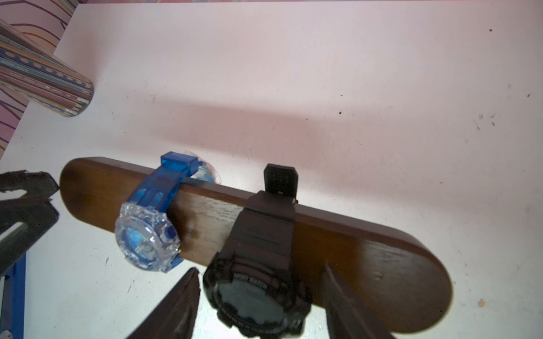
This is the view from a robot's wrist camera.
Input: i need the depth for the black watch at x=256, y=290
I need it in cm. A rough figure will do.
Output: 7 centimeters.
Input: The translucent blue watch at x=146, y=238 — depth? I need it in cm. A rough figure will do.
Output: 10 centimeters.
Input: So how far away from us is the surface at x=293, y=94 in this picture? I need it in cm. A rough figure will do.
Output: 30 centimeters.
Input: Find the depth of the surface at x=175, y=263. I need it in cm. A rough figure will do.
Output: 11 centimeters.
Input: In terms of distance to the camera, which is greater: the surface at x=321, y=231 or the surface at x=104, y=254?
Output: The surface at x=104, y=254.
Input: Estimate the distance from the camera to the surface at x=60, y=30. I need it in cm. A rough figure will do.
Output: 47 centimeters.
